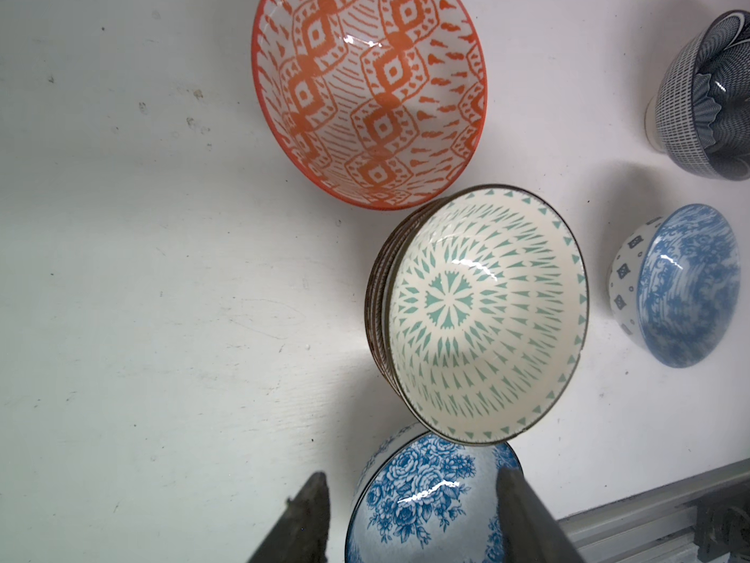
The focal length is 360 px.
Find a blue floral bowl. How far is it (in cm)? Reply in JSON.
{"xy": [422, 534], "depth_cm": 25.6}
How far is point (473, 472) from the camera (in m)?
0.262
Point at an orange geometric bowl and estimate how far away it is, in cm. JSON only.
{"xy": [366, 51], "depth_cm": 21.1}
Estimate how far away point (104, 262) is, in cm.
18.8
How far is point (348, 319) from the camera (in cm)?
23.8
